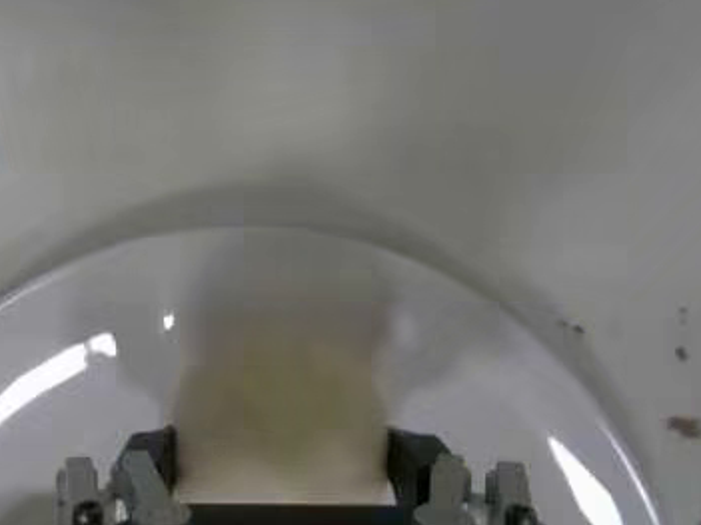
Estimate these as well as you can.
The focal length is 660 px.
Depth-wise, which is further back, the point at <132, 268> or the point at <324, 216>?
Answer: the point at <324, 216>
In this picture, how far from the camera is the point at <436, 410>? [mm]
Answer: 257 mm
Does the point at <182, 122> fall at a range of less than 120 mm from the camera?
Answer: no
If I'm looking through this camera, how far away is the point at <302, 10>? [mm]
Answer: 276 mm
